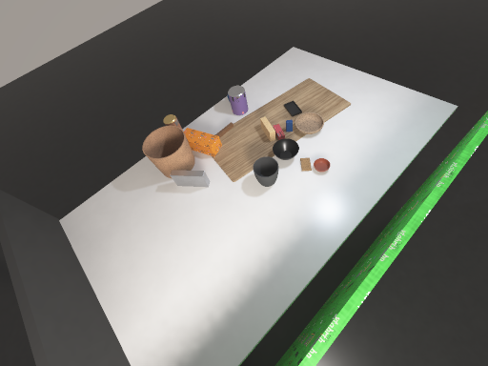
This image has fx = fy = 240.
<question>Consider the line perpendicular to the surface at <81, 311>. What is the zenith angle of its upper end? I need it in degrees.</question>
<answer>90</answer>
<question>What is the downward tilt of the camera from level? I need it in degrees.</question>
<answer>57</answer>
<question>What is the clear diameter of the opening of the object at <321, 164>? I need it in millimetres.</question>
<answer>54</answer>
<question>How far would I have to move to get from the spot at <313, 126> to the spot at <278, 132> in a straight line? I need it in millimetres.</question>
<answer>144</answer>
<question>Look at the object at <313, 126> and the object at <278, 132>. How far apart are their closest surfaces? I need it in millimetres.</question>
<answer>54</answer>
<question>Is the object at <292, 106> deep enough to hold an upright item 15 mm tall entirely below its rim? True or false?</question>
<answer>false</answer>
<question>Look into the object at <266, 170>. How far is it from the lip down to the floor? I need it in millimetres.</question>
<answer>76</answer>
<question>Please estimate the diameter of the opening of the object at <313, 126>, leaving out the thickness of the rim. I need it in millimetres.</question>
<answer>104</answer>
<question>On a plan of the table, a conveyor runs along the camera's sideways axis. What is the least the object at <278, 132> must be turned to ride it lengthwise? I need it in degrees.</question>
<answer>74</answer>
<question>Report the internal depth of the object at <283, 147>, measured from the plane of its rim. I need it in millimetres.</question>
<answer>41</answer>
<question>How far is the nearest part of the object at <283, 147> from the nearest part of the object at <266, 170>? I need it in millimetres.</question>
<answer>34</answer>
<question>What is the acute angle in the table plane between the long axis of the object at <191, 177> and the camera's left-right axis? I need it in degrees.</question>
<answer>8</answer>
